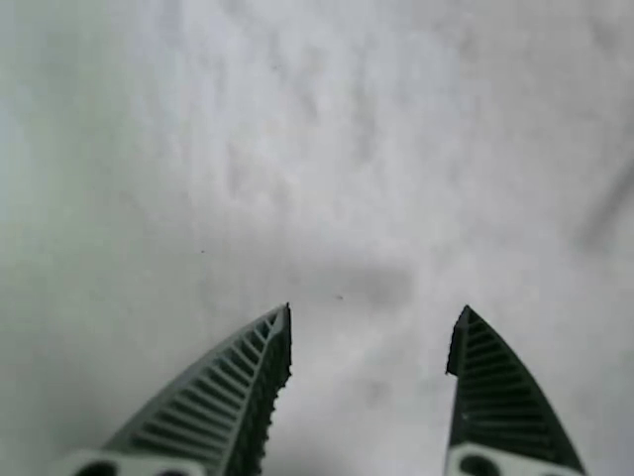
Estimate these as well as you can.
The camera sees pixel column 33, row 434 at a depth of 0.171m.
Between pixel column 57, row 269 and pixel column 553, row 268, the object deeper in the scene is pixel column 57, row 269.
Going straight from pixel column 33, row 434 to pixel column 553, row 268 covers 0.196m.
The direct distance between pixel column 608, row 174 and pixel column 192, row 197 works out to 0.130m.
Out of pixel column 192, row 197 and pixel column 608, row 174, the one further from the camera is pixel column 192, row 197.
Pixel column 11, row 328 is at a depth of 0.168m.
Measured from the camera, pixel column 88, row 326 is 0.163m away.
